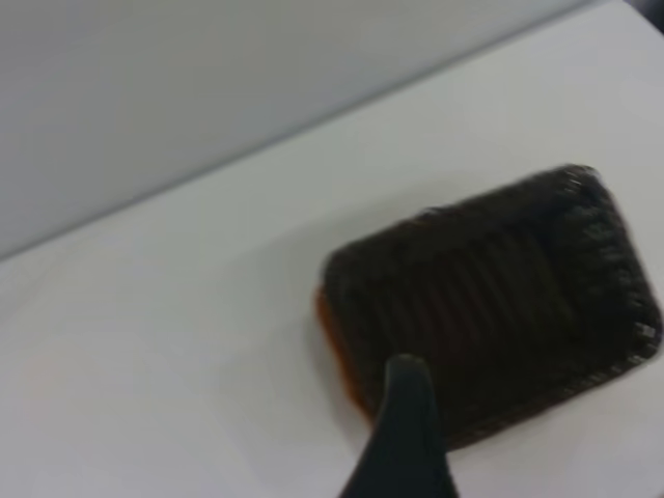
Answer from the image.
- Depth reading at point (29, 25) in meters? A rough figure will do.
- 0.57 m
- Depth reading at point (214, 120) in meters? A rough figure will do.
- 0.78 m
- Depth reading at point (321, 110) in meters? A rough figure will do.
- 0.87 m
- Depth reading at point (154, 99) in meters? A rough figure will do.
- 0.71 m
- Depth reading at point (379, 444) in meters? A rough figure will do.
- 0.09 m
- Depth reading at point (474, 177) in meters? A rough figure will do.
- 0.84 m
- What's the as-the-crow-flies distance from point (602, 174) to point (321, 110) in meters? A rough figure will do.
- 0.39 m
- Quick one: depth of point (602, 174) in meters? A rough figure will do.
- 0.85 m
